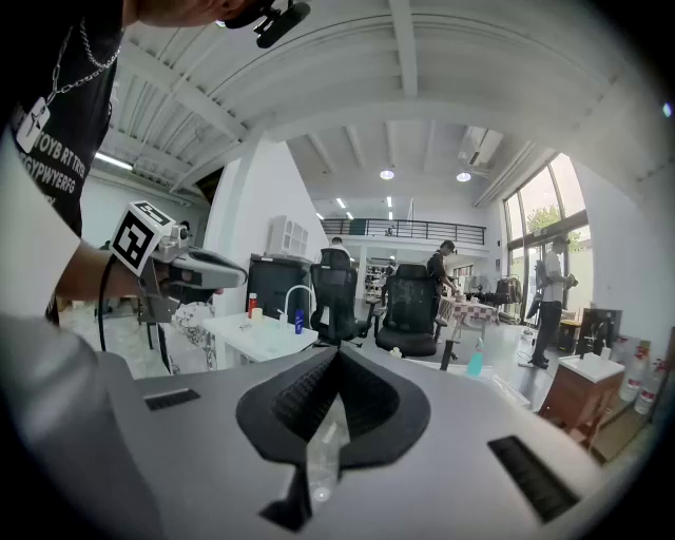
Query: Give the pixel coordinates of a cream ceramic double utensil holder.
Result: Not in view.
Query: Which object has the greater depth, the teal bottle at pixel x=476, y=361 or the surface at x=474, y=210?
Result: The surface at x=474, y=210.
